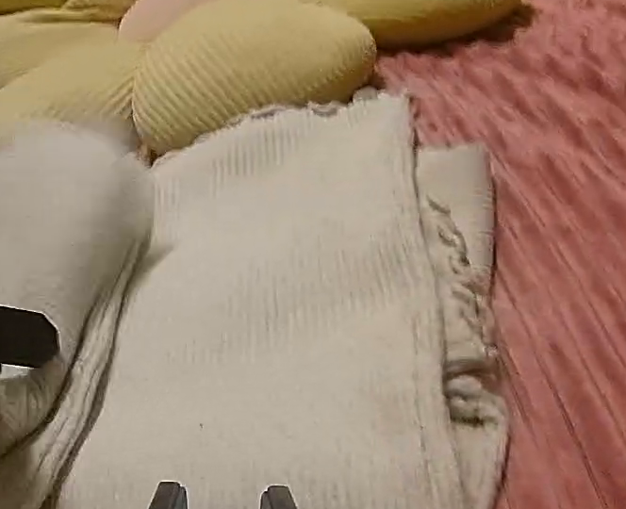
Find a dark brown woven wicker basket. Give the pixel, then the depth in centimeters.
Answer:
No dark brown woven wicker basket in view.
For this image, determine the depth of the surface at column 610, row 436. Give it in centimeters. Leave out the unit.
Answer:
18.0
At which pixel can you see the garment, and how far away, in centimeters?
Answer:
column 288, row 303, 25.5 centimeters
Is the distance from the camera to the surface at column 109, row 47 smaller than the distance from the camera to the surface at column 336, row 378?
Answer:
No.
